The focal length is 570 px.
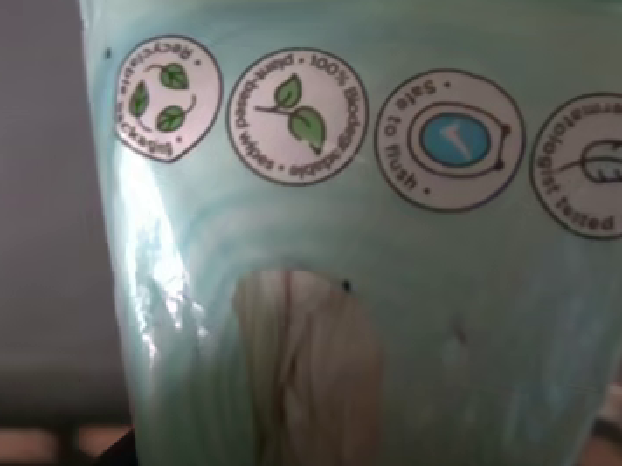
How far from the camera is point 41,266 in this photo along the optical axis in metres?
0.18

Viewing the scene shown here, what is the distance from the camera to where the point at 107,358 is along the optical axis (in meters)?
0.19

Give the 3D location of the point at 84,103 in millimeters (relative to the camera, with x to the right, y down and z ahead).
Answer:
(-70, -40, 176)

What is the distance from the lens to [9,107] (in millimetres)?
169

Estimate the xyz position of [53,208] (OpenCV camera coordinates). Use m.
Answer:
(-0.082, -0.008, 0.179)

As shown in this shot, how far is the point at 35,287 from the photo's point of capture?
18.1cm

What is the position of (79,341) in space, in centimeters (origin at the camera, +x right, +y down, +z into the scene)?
(-7.7, 3.6, 18.7)

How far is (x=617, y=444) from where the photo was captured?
0.706ft

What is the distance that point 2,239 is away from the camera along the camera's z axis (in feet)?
0.57

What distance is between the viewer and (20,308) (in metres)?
0.18

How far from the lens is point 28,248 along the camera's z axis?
178 mm

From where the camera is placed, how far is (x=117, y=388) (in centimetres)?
19.2
